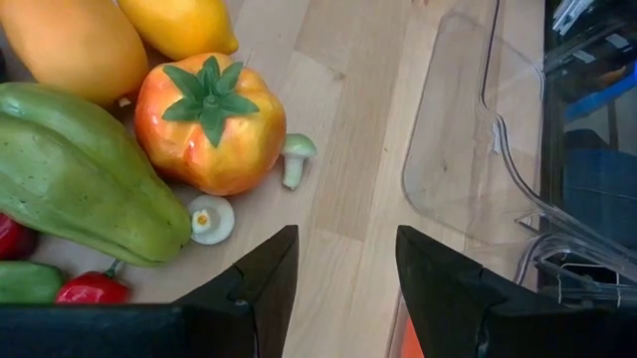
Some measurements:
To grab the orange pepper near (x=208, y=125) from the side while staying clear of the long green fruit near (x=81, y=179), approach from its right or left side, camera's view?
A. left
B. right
B

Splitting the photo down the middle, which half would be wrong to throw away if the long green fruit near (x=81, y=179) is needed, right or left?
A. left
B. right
A

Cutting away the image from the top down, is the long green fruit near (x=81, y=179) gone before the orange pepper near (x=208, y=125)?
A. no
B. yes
A

